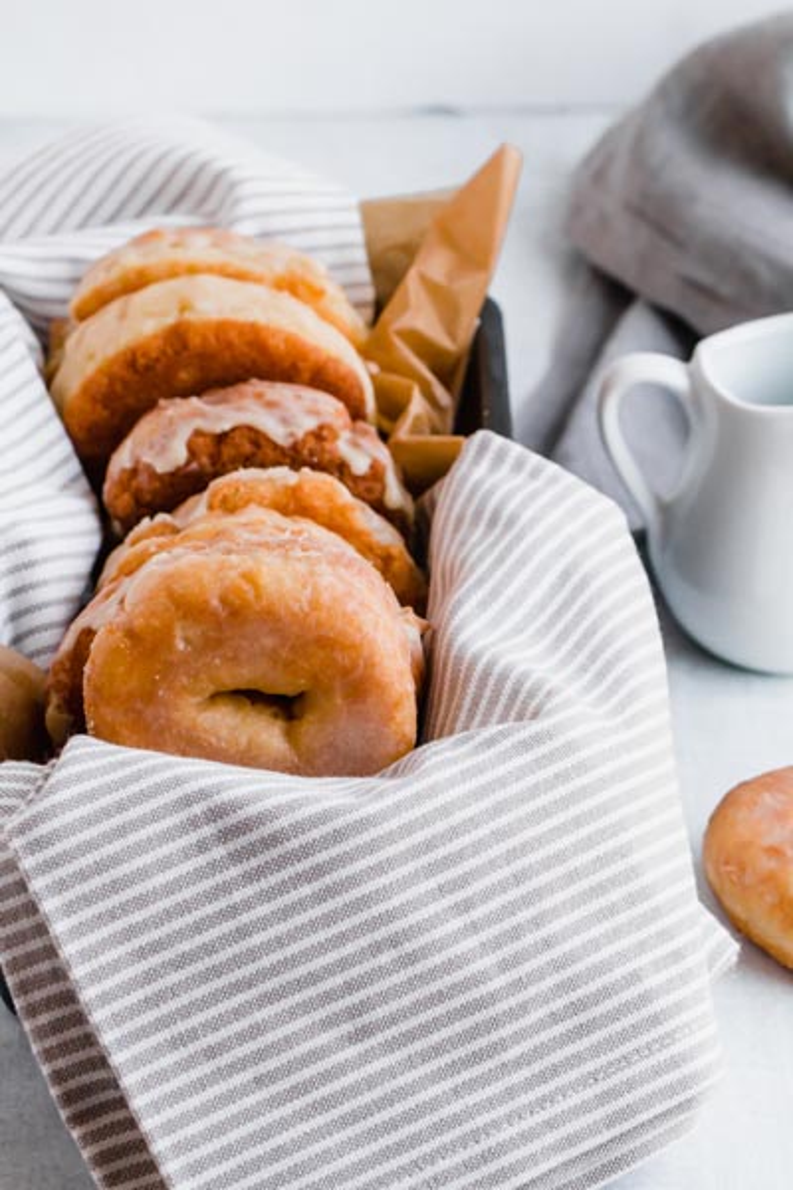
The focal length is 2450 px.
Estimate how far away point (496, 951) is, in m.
0.56
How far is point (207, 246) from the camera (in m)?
0.73
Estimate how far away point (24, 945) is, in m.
0.57
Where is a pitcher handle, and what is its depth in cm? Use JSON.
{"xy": [611, 417], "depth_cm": 75.3}
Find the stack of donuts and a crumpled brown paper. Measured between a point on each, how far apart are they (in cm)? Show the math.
Stack of donuts: at (236, 514), depth ≈ 63.3 cm
Crumpled brown paper: at (431, 308), depth ≈ 78.2 cm
Difference in the image plane ≈ 8.8 cm
Depth difference = 78.2 - 63.3 = 14.9 cm
Total distance = √(difference in the image plane² + depth difference²) = √(8.8² + 14.9²) = 17.3 cm
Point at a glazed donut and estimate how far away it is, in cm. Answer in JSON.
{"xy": [246, 653], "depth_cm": 58.0}
